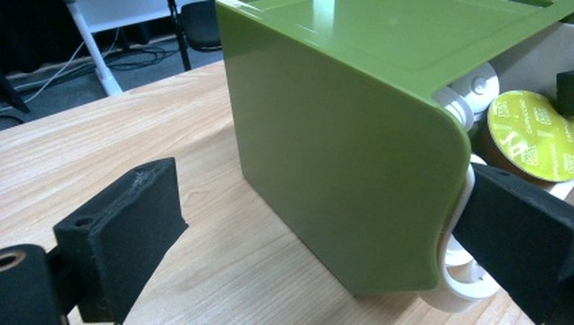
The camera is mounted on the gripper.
Q: From where the camera is, is the spot at (140,226) the more distant one compared to the spot at (406,267)?
A: No
Q: From where the camera is, is the spot at (108,167) the more distant one compared to the spot at (84,54)?
A: No
Q: From where the camera is, is the spot at (534,18) the more distant one compared to the spot at (255,275)?
A: No
Q: Estimate the real-world distance between the spot at (266,165) and the spot at (255,275). (in centimeters) Tell me briefly.
A: Somewhere around 6.7 cm.
